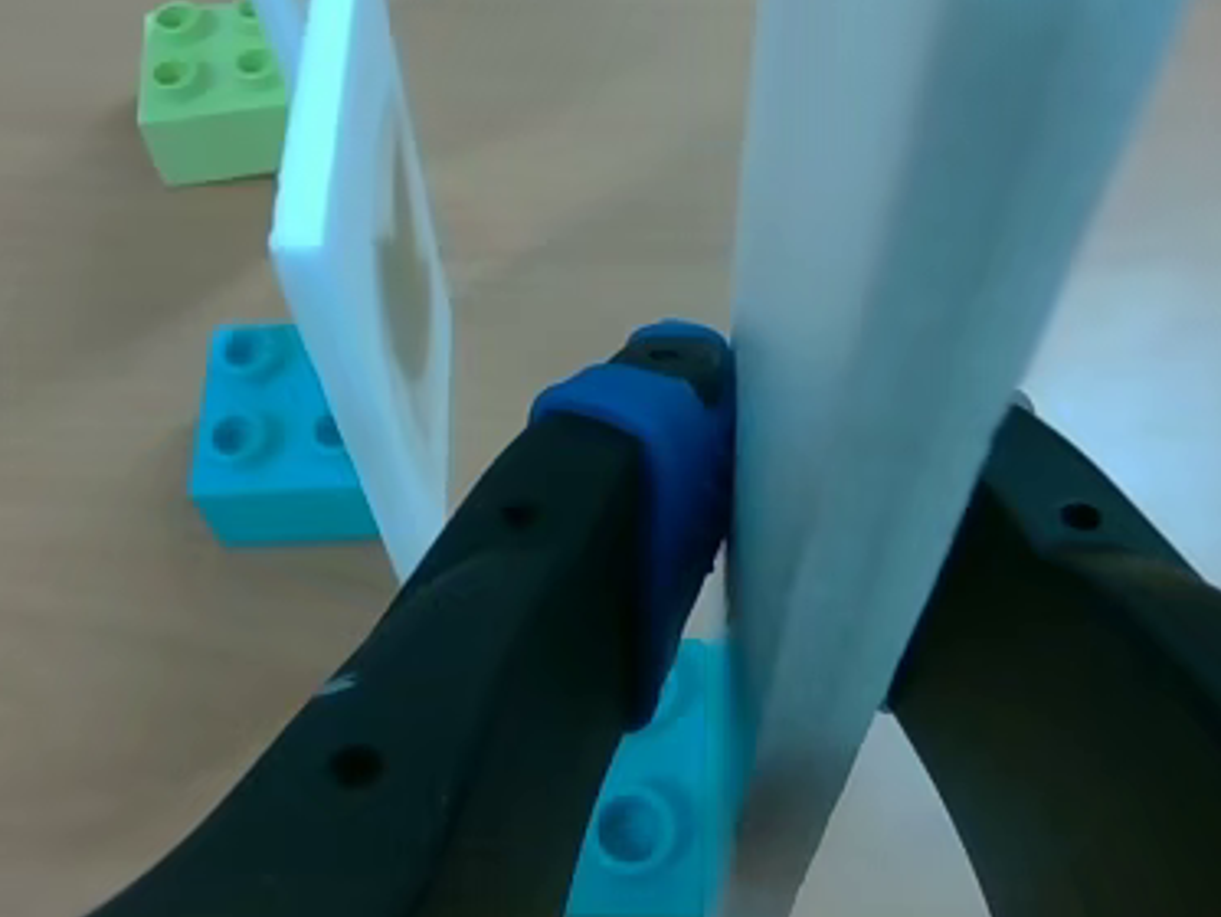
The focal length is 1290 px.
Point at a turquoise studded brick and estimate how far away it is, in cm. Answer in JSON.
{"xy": [669, 807], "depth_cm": 15.4}
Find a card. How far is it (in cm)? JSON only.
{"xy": [947, 139], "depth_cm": 5.2}
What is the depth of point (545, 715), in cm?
8.5
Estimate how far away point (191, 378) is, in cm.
22.8
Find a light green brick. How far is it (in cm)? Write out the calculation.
Location: (211, 93)
Opposite edges: (211, 4), (211, 181)
Size in pixels = 181 - 4 = 177 px
Physical size ≈ 3.4 cm
Depth = focal length · physical size / size in pixels = 1290 · 3.4 / 177 = 24.8 cm
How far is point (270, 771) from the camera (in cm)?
6.9
